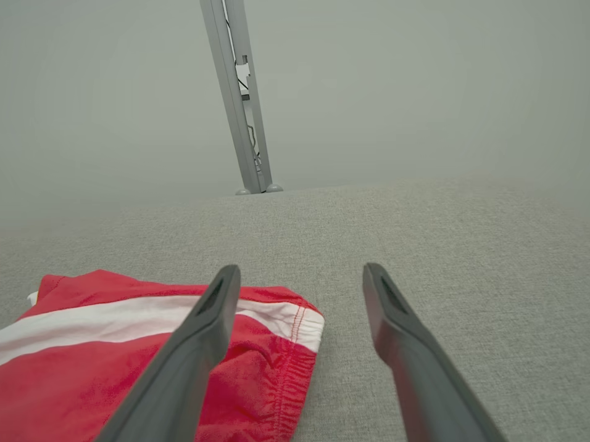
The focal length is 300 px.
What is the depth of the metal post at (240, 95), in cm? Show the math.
Physical span ≈ 7.1 cm
Endpoints: (223, 99), (258, 92)
Apparent span = √((258 − 223)² + (99 − 92)²) = 36 px
Depth = focal length × physical span / apparent span = 300 × 7.1 / 36 = 59.2 cm
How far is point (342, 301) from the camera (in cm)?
23.0
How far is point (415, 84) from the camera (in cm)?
58.8
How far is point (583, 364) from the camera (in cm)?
17.7
